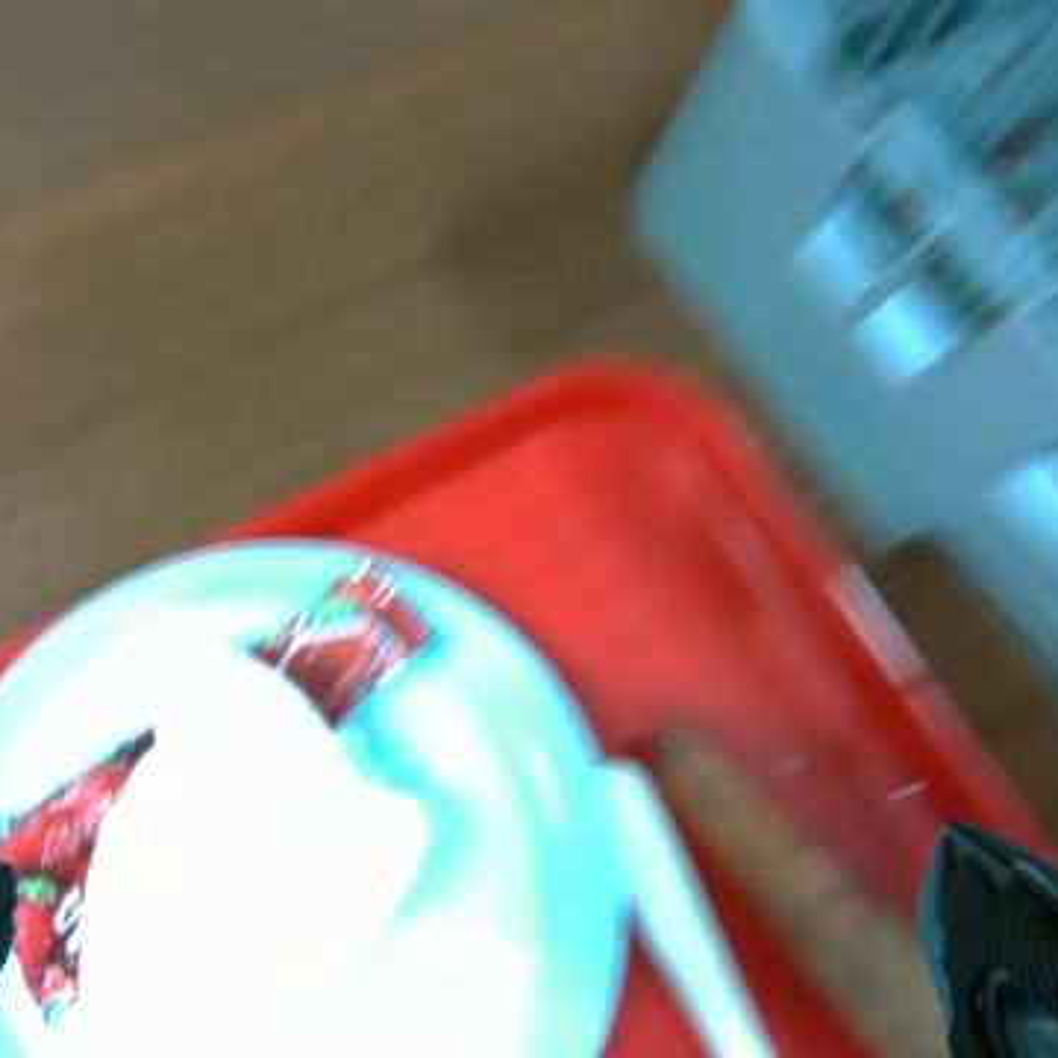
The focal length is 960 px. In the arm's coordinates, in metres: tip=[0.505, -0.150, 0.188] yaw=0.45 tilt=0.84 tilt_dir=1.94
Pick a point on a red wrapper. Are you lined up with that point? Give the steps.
Red wrapper: pixel (351, 624)
Where the gripper would land, going straight down: (398, 896)
Offset right in the image ≈ -0.017 m
Offset up in the image ≈ 0.074 m
Image right, in the arm's axes = (cos(yaw), sin(yaw)) = (cos(0.45), sin(0.45)) = (0.900, 0.435)
Image up, in the arm's axes = (-sin(yaw), cos(yaw)) = (-0.435, 0.900)
Move = offset right · image right + offset up · image up = -0.017 · (0.900, 0.435) + 0.074 · (-0.435, 0.900) = (-0.047, 0.059) m
New position = tip + move = (0.505, -0.150) + (-0.047, 0.059) = (0.458, -0.091) m
Length of the move = √((-0.047)² + 0.059²) = 0.075 m
Lined up (within 0.02 m)? 0.075 ≥ 0.02, so no
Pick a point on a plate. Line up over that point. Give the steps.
Plate: pixel (509, 771)
Where the gripper would land, going straight down: (398, 896)
Offset right in the image ≈ 0.031 m
Offset up in the image ≈ 0.034 m
Image right, in the arm's axes = (cos(yaw), sin(yaw)) = (cos(0.45), sin(0.45)) = (0.900, 0.435)
Image up, in the arm's axes = (-sin(yaw), cos(yaw)) = (-0.435, 0.900)
Move = offset right · image right + offset up · image up = 0.031 · (0.900, 0.435) + 0.034 · (-0.435, 0.900) = (0.013, 0.044) m
New position = tip + move = (0.505, -0.150) + (0.013, 0.044) = (0.518, -0.106) m
Length of the move = √(0.013² + 0.044²) = 0.046 m
Lined up before moving (within 0.02 m)? 0.046 ≥ 0.02, so no
